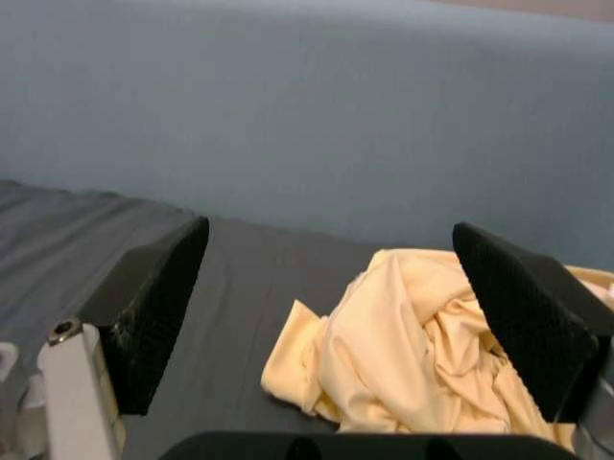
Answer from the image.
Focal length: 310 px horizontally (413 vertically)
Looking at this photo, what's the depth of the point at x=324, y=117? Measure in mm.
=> The point at x=324, y=117 sits about 611 mm away.
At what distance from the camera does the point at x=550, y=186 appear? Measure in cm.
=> Estimated at 62.7 cm.
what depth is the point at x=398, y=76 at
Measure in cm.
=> The depth is 58.1 cm.
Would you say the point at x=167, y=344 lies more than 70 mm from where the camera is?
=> Yes.
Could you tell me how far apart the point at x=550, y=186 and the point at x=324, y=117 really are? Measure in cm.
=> About 47.2 cm, straight-line.
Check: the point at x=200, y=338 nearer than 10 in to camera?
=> No.
